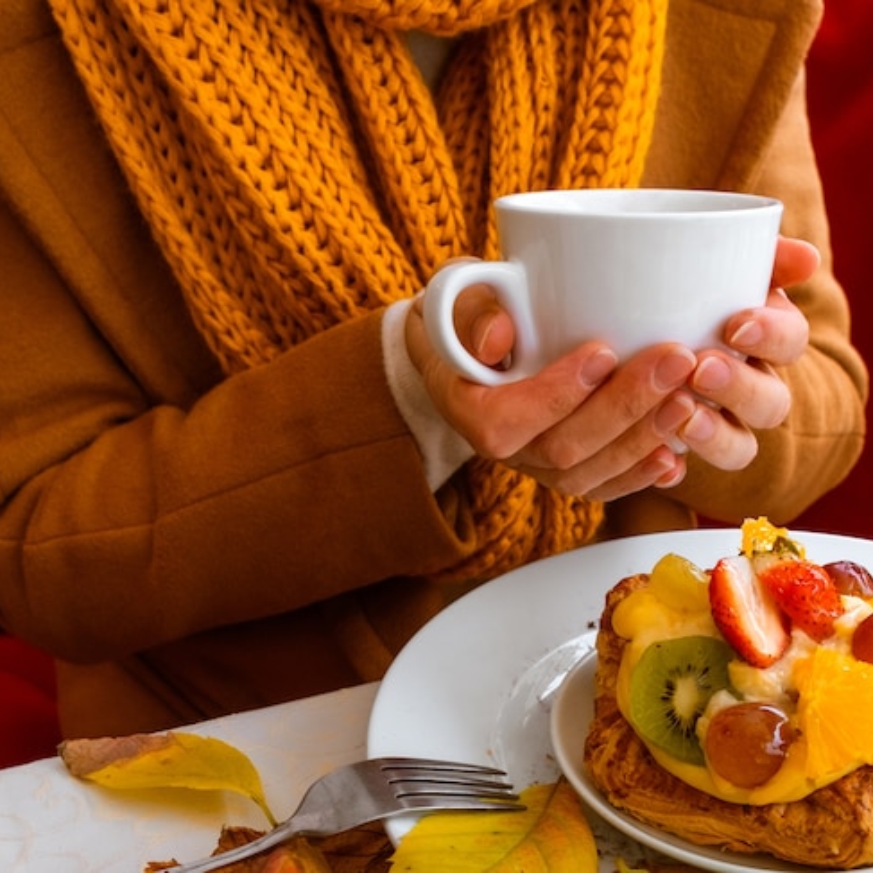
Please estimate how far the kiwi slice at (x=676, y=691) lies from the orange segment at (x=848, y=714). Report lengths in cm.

approximately 5.4 centimeters

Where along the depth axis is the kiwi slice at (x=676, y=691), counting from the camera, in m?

approximately 0.513 meters

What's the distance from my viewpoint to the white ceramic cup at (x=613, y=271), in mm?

approximately 507 millimeters

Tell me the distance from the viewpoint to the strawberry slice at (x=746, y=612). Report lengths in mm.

approximately 512 millimeters

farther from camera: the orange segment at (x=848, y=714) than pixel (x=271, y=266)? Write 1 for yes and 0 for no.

0

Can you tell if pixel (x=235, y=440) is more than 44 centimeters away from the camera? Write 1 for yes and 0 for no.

1

